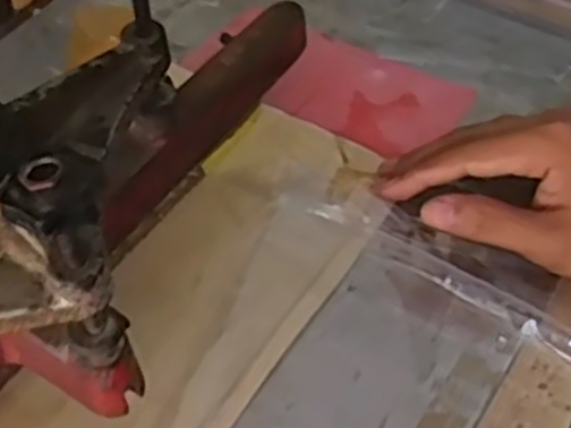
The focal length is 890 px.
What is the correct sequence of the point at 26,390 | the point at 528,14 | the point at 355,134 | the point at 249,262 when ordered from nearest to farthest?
the point at 26,390, the point at 249,262, the point at 355,134, the point at 528,14

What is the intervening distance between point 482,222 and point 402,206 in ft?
0.16

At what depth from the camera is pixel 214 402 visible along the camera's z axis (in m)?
0.43

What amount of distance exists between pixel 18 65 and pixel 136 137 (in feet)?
0.62

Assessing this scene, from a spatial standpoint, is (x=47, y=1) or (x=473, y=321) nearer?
(x=473, y=321)

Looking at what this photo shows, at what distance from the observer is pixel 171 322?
1.504 feet

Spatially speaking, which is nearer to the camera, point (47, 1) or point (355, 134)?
point (355, 134)

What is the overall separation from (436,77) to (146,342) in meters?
0.26

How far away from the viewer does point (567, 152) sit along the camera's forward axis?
1.443 feet

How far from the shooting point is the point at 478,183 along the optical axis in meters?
0.47

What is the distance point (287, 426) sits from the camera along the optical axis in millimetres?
422

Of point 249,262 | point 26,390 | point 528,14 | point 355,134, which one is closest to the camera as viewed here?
point 26,390

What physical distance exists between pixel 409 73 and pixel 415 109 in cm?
3.3

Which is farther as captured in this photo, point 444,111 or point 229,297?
point 444,111

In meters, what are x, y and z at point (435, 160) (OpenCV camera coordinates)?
(0.078, -0.029, 0.471)

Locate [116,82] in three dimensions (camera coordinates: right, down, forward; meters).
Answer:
(-0.078, -0.061, 0.397)

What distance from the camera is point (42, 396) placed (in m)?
0.42

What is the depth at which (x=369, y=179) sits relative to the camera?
51.4 centimetres

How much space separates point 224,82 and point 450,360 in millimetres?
189

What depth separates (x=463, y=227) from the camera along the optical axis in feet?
1.50

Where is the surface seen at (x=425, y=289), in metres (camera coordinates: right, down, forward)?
(0.069, 0.037, 0.451)

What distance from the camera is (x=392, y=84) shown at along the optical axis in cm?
56.9

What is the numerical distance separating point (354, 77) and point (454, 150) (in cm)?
12.7
